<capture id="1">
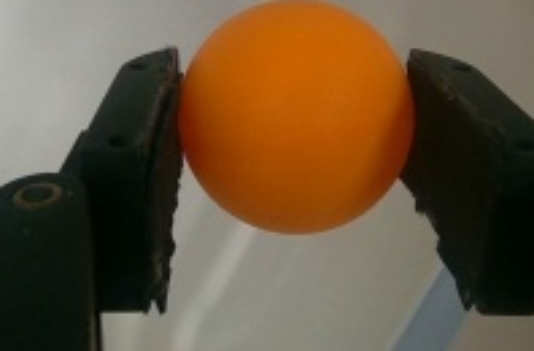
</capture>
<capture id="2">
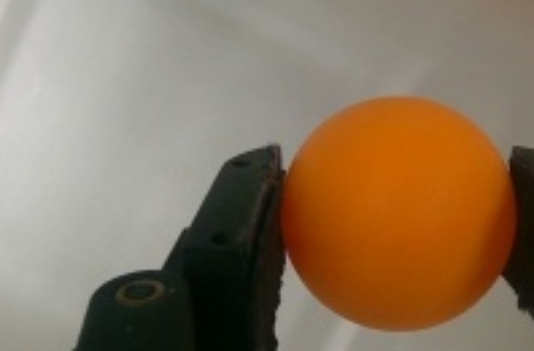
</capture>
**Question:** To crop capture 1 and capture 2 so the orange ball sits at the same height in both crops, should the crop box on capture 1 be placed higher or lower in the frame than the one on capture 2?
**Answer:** higher

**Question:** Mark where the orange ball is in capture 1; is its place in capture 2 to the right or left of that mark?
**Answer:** right

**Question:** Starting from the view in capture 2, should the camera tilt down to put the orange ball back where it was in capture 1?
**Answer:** yes

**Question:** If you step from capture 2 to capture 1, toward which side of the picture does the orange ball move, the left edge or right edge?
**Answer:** left edge

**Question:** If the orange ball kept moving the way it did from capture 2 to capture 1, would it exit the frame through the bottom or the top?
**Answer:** the top

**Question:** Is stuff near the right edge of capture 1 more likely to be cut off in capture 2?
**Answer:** yes

